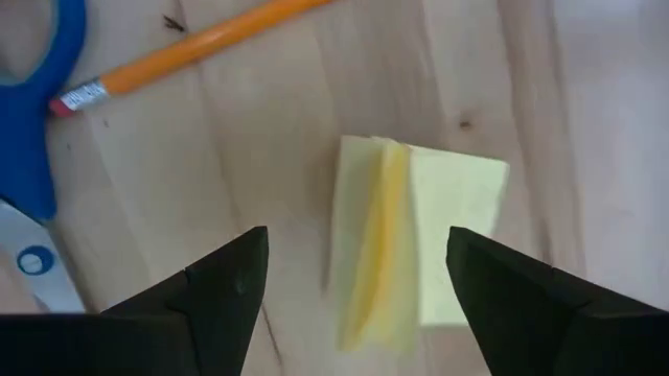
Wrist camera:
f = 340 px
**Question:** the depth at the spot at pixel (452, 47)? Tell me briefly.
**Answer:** The camera is separated from the spot at pixel (452, 47) by 0.134 m.

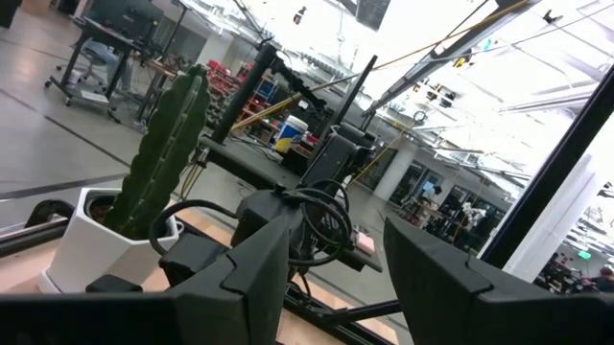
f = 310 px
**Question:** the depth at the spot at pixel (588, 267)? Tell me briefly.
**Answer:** The camera is separated from the spot at pixel (588, 267) by 3.727 m.

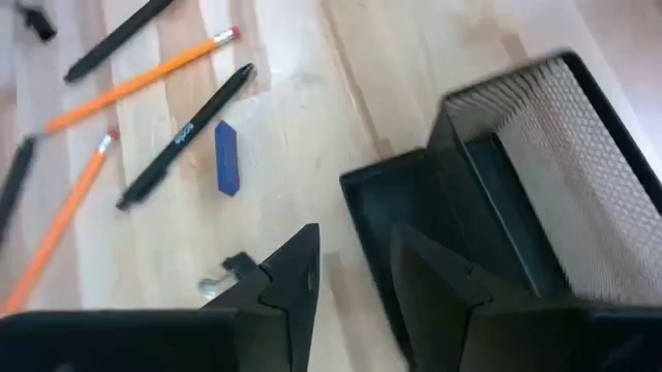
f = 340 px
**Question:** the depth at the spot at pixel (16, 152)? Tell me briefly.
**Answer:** The camera is separated from the spot at pixel (16, 152) by 0.277 m.

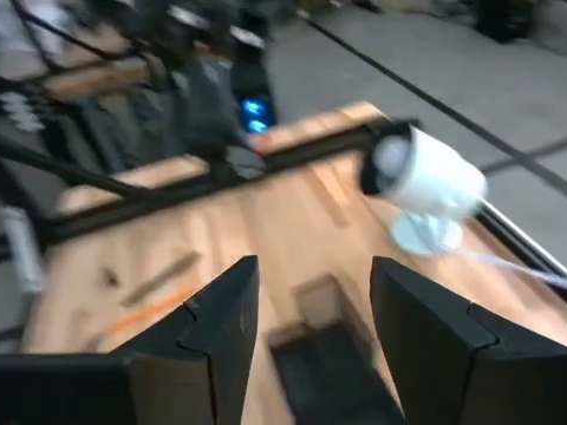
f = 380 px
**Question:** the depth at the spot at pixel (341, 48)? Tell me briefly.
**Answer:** The camera is separated from the spot at pixel (341, 48) by 3.598 m.

